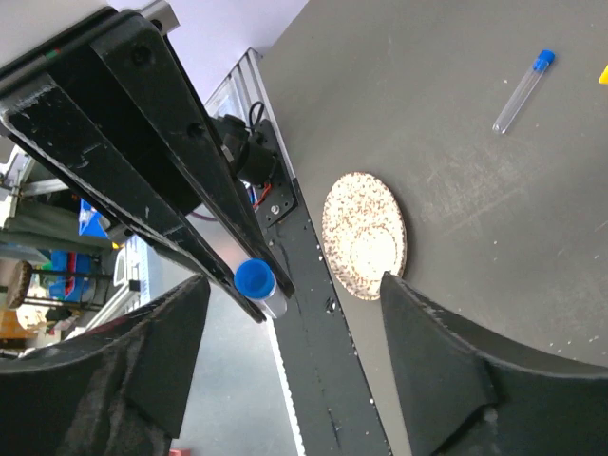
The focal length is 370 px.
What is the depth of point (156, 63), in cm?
13.6
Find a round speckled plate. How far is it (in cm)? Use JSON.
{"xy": [364, 228], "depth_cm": 45.9}
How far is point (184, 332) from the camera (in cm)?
11.8
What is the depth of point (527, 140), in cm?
35.3
